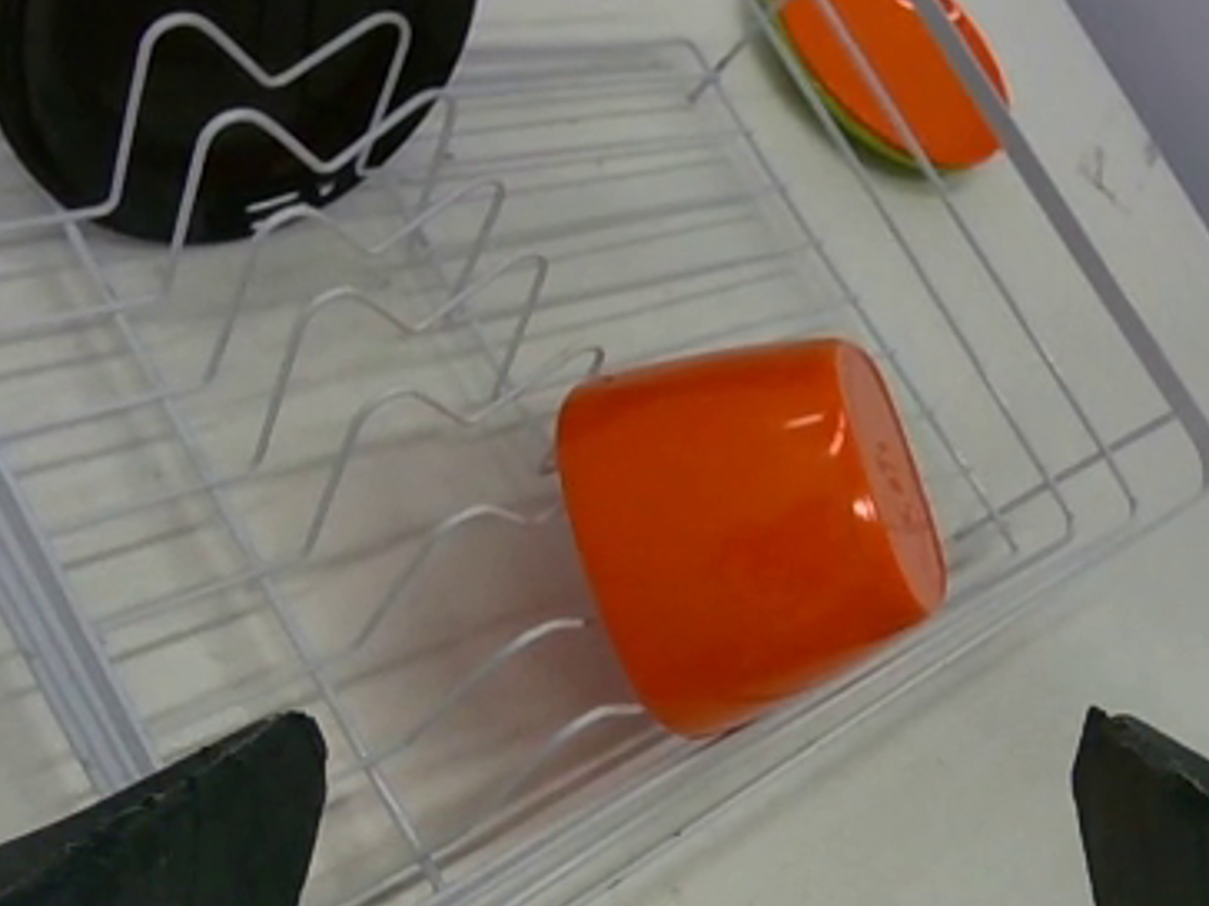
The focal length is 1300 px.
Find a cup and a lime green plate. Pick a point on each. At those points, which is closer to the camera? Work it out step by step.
Cup: at (742, 526), depth ≈ 33.7 cm
Lime green plate: at (841, 114), depth ≈ 63.6 cm
Compare the depths: 33.7 < 63.6
Closer: cup
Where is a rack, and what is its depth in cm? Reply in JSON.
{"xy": [1134, 393], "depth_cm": 70.5}
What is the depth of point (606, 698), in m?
0.434
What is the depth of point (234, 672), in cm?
36.7
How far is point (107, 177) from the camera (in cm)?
36.6
